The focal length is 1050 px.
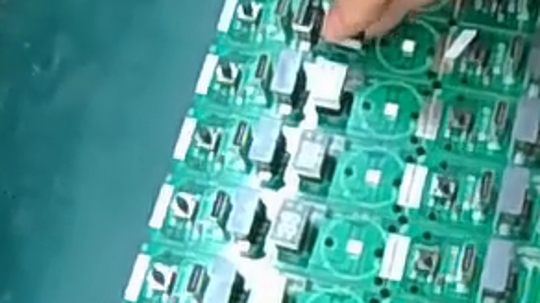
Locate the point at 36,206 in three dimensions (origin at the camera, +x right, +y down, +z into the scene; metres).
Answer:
(-0.070, 0.017, 0.320)

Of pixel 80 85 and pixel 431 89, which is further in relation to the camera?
pixel 80 85

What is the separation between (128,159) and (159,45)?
0.129 ft

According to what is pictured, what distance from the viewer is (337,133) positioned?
11.86 inches

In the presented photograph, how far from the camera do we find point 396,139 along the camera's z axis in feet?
0.977

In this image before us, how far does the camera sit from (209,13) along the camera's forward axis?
34.1 centimetres

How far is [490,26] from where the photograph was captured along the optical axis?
30.9 cm

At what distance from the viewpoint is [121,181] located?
0.322 m

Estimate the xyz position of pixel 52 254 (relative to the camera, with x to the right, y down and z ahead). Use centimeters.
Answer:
(-6.4, 3.0, 31.4)

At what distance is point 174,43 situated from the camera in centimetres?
33.7

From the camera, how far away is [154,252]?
0.294 m

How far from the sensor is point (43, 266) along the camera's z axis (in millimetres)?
313

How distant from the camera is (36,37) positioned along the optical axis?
344 mm

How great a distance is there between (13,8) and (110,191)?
0.074 metres

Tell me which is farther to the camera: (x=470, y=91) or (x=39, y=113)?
(x=39, y=113)

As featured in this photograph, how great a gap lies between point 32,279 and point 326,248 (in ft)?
0.291

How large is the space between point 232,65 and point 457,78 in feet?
0.217

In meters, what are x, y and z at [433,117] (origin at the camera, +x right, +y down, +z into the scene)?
(0.047, -0.010, 0.299)

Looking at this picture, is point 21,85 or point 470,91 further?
point 21,85

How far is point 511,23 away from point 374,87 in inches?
1.81
